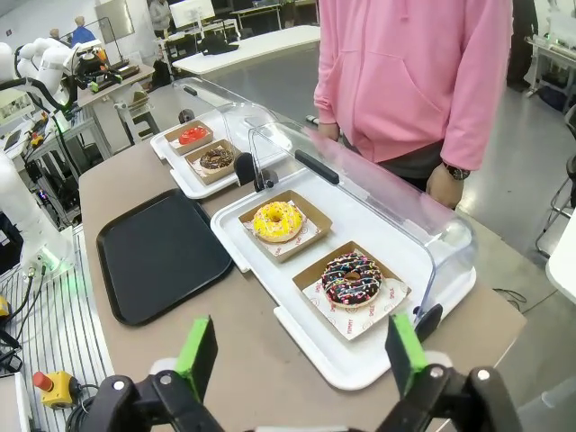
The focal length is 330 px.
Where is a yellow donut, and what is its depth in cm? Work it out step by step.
Position in the image: (276, 222)
Opposite edges: (253, 222), (301, 222)
Size in pixels = 301 - 253 = 48 px
Actual size ≈ 9.3 cm
Depth = focal length × actual size / size in pixels = 330 × 9.3 / 48 = 63.9 cm
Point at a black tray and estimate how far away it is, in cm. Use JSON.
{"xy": [160, 252], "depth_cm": 69.3}
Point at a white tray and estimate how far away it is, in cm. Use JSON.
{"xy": [351, 364], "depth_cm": 40.9}
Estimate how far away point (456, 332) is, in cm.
41.4
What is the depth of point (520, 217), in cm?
149.3
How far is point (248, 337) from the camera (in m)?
0.485
